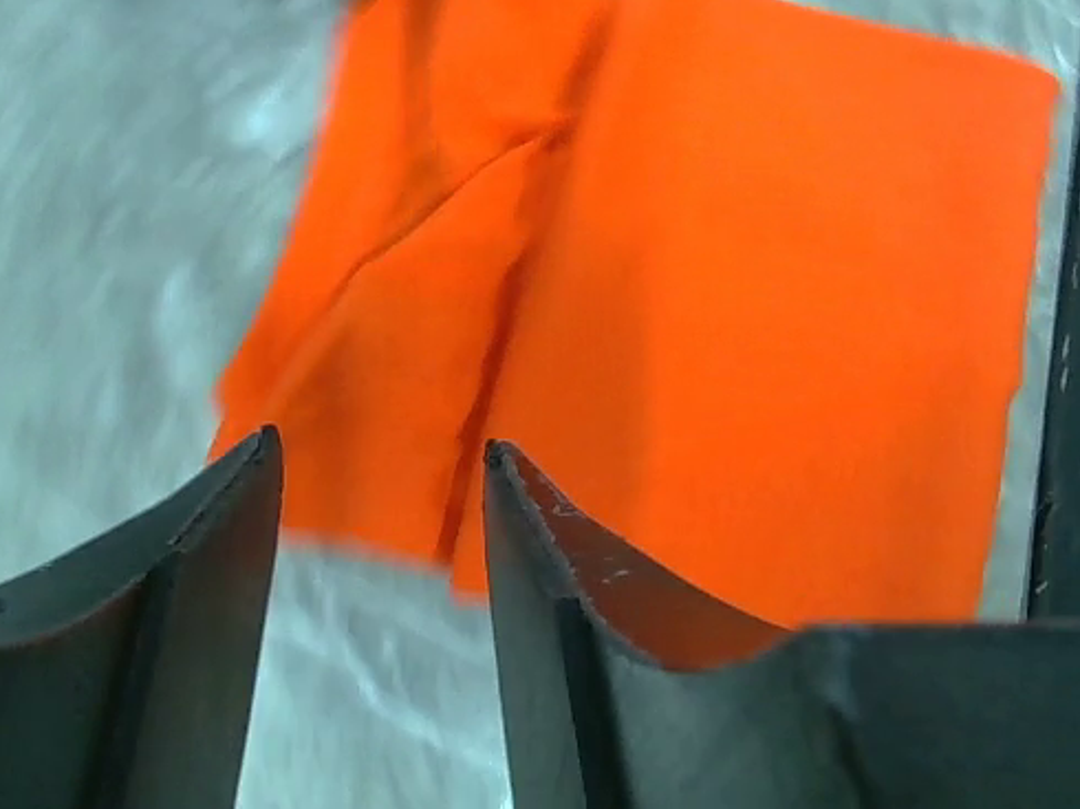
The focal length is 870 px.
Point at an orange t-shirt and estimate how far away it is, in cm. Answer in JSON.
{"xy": [772, 263], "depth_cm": 26.7}
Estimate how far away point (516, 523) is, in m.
0.106
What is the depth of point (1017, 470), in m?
0.301
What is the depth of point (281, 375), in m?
0.278
